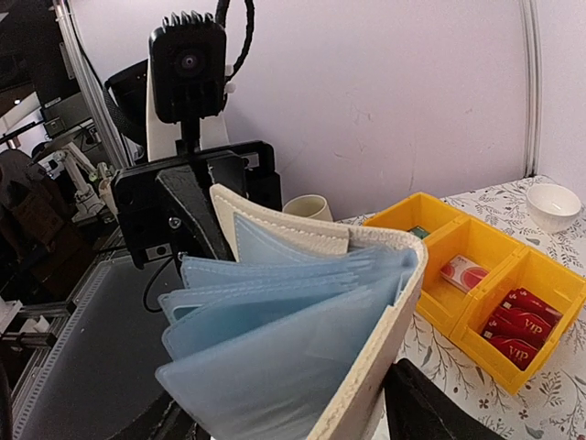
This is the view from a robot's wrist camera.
what is distance of the surface at column 218, row 80 to the camera
Use m. Roughly is fine.
Answer: 0.14
Need depth of the surface at column 406, row 412 from the camera. Use m. Roughly is fine.
Answer: 0.08
Tell me if the surface at column 435, row 116 is farther away than the surface at column 316, row 391. Reply YES or NO.
Answer: YES
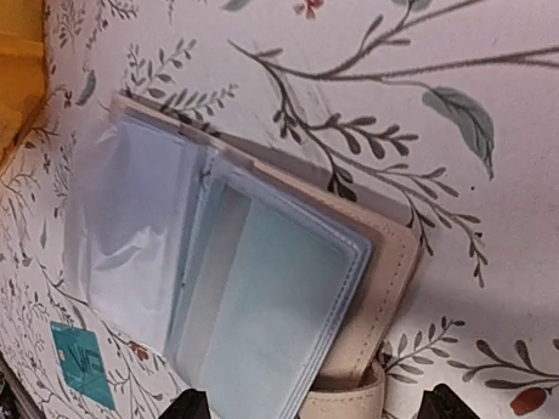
what is distance of the surface at column 308, row 335 to the camera
Use m. Roughly is fine.
Answer: 0.12
Need depth of the surface at column 484, row 73 from the camera. Use m. Roughly is fine.
Answer: 0.09
Tell me if the surface at column 11, row 354 is farther away than the surface at column 538, row 3. Reply YES or NO.
Answer: YES
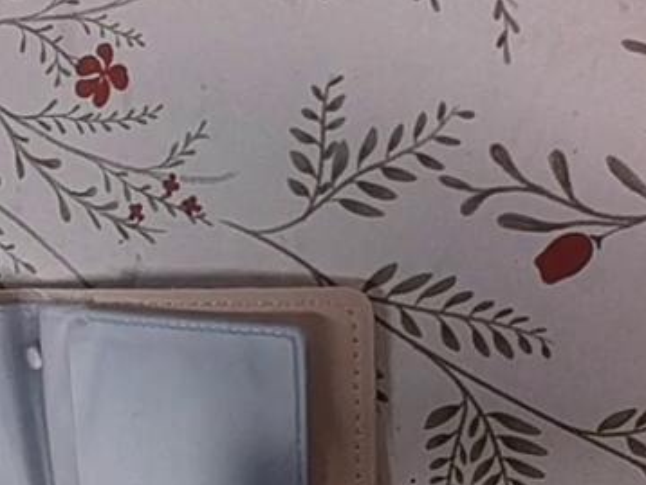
what is distance of the surface at column 323, row 278 to the camera
Use m. Roughly is fine.
Answer: 0.11
Need depth of the surface at column 563, row 125 from the camera. Use m. Roughly is fine.
Answer: 0.10
Tell me if the surface at column 2, row 321 is farther away than the surface at column 628, row 426. Reply YES or NO.
Answer: YES
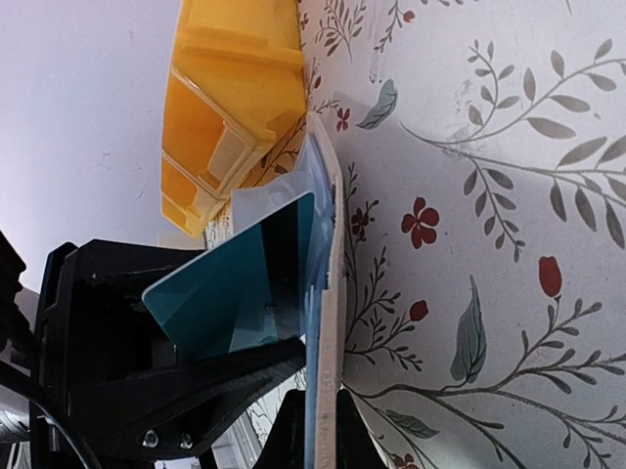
what is distance of the surface at column 447, row 203 to the camera
Use m. Roughly is fine.
Answer: 0.09
Need depth of the surface at column 371, row 189 from the camera. Use m. Roughly is fine.
Answer: 0.13
Tell me if the surface at column 27, row 209 is farther away than the surface at column 469, row 181. Reply YES or NO.
Answer: YES
